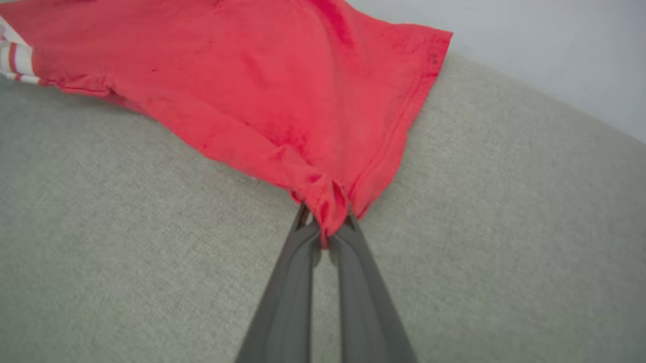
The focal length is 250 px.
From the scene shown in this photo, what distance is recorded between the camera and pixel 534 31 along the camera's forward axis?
347 mm

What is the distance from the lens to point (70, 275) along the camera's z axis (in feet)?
0.53

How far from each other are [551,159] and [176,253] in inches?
12.45

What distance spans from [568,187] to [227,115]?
0.30 m

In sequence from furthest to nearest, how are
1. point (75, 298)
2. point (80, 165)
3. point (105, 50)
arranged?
point (105, 50)
point (80, 165)
point (75, 298)

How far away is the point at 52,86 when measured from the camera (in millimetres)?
226

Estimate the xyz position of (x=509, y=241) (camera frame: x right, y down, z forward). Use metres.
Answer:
(0.138, 0.047, 0.177)

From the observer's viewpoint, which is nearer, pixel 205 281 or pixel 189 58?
pixel 205 281

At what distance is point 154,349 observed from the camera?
14.5cm

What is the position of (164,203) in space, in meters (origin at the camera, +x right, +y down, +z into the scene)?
(-0.113, 0.019, 0.177)

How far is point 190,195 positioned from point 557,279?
27.2 cm

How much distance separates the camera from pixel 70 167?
18.9cm

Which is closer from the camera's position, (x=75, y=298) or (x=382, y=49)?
(x=75, y=298)

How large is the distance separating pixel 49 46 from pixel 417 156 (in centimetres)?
36.9

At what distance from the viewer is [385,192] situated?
0.614 ft

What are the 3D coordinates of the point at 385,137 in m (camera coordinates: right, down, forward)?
(0.053, -0.033, 0.203)

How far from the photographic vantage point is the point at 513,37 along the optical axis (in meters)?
0.37

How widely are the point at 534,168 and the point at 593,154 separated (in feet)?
0.27

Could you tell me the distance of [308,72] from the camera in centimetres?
22.0

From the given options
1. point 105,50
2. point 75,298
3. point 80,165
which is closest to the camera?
point 75,298

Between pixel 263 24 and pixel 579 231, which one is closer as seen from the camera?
pixel 579 231

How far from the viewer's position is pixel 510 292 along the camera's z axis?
162mm

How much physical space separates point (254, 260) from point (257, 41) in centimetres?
21.0
